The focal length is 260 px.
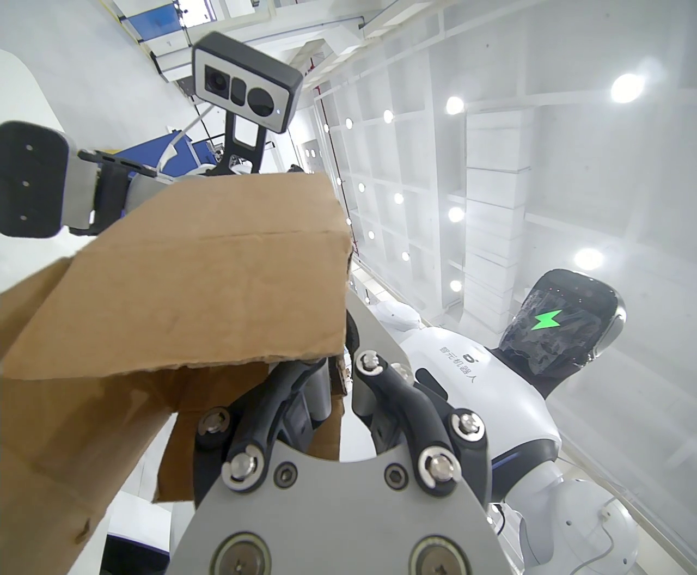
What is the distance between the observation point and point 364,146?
630.3 centimetres

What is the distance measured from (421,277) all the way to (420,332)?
606.0 cm

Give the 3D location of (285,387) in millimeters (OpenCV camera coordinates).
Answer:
(-17, 29, 82)

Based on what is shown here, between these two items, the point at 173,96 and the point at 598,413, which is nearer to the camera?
the point at 598,413

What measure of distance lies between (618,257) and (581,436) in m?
3.162

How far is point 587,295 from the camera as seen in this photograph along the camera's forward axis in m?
0.453

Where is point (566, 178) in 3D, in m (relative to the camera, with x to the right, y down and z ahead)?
(3.170, -1.622, 3.453)

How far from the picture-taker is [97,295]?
0.212 ft

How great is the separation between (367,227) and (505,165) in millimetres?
3956

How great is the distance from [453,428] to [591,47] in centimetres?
479.4

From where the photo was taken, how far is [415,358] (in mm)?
459

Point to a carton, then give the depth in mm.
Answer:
(197,294), 65 mm

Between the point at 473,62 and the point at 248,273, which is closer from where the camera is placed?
the point at 248,273

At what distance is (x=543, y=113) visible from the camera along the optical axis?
132.79 inches

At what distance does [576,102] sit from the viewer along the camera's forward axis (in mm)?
2944

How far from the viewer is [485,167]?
13.680 ft

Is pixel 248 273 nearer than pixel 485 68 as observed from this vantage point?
Yes

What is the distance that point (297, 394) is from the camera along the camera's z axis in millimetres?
84
